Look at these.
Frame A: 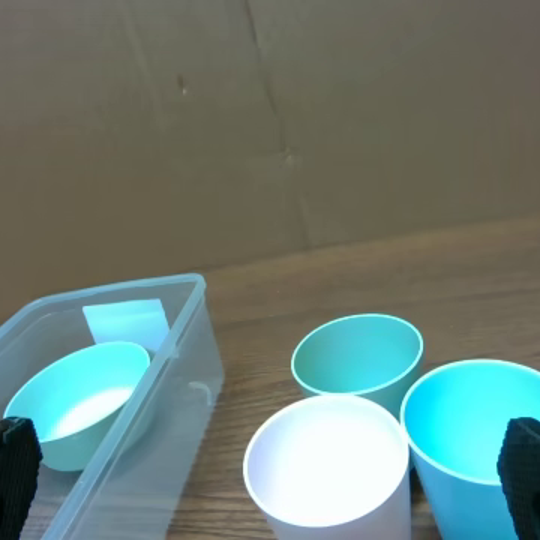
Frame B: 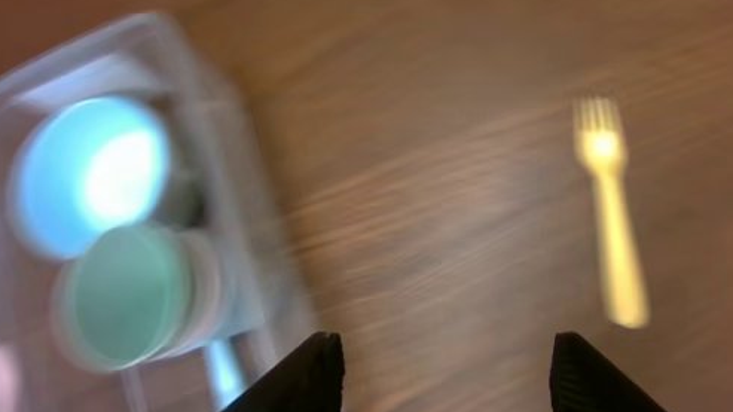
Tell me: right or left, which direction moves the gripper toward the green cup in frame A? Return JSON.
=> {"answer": "right"}
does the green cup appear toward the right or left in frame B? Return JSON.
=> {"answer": "left"}
